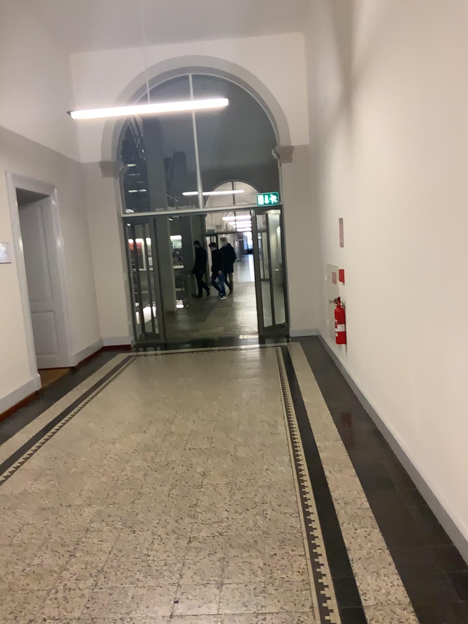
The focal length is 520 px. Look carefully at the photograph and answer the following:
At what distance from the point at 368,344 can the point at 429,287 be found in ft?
5.65

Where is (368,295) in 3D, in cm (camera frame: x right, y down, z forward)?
(112, -8, 427)

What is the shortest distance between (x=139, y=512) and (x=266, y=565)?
93 cm

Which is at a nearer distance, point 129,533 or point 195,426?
point 129,533

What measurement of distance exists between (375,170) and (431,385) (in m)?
1.70

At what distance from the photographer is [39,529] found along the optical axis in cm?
295

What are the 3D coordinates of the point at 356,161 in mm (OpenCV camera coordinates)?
(1048, -1230, 4410)

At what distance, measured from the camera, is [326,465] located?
3.49 meters

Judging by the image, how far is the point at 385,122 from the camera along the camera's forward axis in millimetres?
3342

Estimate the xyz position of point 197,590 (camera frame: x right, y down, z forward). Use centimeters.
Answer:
(-16, 129, 235)

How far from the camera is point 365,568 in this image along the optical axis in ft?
7.87

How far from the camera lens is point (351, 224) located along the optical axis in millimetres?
4891

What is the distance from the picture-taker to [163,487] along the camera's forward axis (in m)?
3.36

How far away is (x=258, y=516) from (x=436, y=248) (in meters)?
1.74

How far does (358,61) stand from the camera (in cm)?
407

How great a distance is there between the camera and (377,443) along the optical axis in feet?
12.4

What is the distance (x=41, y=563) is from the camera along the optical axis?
263 centimetres

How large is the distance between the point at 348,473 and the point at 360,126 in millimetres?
2629

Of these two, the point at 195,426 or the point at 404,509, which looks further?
the point at 195,426

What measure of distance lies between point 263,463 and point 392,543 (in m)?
1.21
